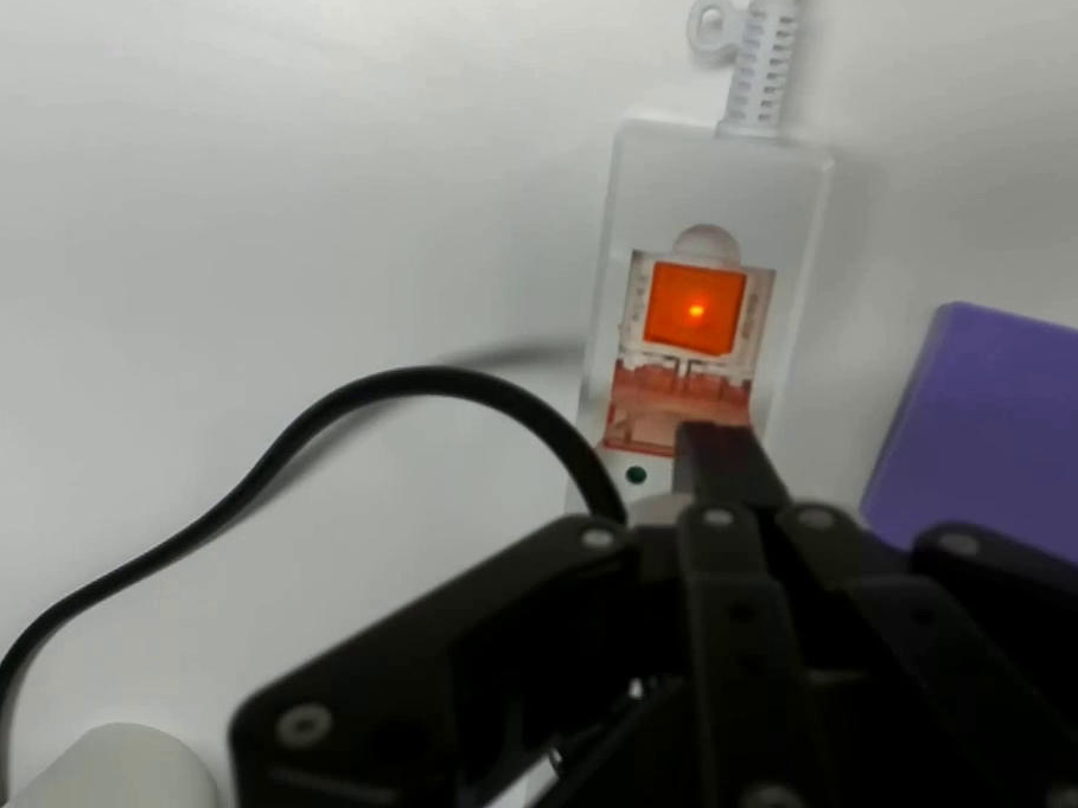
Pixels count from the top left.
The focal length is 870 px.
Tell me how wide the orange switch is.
roughly 21 millimetres

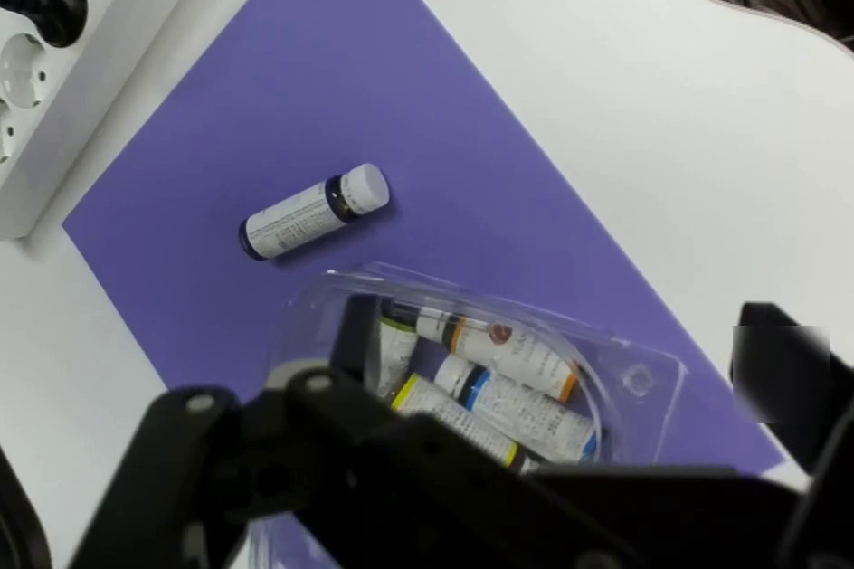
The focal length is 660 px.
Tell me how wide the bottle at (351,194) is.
roughly 24 millimetres

